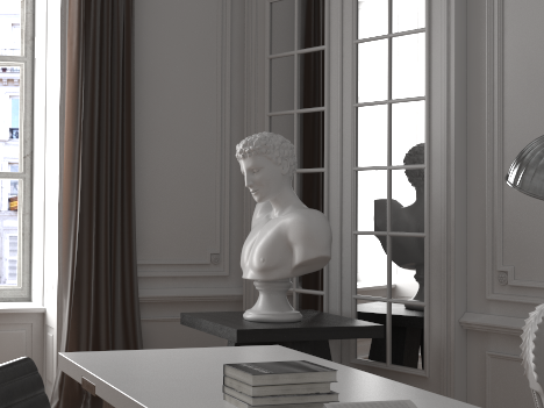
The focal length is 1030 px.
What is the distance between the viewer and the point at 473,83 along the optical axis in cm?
496

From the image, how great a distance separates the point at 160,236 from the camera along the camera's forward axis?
601 cm

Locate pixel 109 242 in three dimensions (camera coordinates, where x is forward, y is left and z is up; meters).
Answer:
(5.78, 0.92, -0.22)

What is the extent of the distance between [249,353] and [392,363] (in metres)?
1.56

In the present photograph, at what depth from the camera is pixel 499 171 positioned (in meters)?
4.84

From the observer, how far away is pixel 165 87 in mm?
6023

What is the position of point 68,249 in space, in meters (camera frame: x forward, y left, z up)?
(5.66, 1.14, -0.25)

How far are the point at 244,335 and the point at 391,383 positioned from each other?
4.68 feet

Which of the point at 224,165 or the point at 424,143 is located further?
the point at 224,165

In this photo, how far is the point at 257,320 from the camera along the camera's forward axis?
16.3 feet

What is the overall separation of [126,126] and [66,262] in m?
0.84

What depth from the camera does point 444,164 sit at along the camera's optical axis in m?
4.98

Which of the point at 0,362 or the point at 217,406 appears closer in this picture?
the point at 217,406

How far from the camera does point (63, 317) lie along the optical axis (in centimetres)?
567

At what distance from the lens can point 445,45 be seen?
16.3ft

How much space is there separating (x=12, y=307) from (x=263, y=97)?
1.93 metres

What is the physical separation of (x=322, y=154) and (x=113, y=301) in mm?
1420

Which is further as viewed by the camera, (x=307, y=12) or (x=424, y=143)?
(x=307, y=12)

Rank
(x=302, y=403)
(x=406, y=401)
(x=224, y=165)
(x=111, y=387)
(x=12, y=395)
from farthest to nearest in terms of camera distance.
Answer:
(x=224, y=165) > (x=111, y=387) > (x=302, y=403) > (x=406, y=401) > (x=12, y=395)

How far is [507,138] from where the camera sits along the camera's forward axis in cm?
482

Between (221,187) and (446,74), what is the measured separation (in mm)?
1719

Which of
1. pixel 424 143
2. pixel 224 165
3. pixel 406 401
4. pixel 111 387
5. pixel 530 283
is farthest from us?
pixel 224 165

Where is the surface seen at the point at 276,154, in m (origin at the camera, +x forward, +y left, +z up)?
(5.00, -0.02, 0.24)
